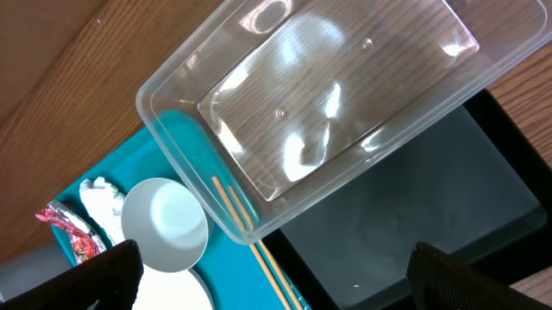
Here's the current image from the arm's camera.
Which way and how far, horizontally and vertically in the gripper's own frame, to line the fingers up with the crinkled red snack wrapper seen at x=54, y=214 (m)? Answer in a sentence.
To line the gripper up with the crinkled red snack wrapper seen at x=54, y=214 in its own frame, it should move 0.311 m to the left and 0.170 m down.

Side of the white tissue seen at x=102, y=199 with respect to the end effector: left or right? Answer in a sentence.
To grasp the white tissue seen at x=102, y=199, the jaws have to slide left.

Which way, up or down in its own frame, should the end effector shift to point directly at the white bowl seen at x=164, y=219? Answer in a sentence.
In the end effector's frame, the vertical direction toward the white bowl seen at x=164, y=219 is down.

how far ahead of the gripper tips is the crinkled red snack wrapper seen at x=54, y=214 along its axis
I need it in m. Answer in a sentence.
Only counting the approach direction, the crinkled red snack wrapper seen at x=54, y=214 is forward of the fingertip plane by 0.247 m.

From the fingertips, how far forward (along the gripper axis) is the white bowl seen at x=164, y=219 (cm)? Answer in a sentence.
Moving straight along its axis, the tool tip reaches the level of the white bowl seen at x=164, y=219 after 24.1 cm.

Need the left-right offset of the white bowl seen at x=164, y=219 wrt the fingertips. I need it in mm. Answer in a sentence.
Taken left-right from the claw, the white bowl seen at x=164, y=219 is located 153 mm to the left.

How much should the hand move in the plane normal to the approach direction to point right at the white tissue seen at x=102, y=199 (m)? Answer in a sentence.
To line the gripper up with the white tissue seen at x=102, y=199 in its own frame, it should move 0.239 m to the left and 0.146 m down.

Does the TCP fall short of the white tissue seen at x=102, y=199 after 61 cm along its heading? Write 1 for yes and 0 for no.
0

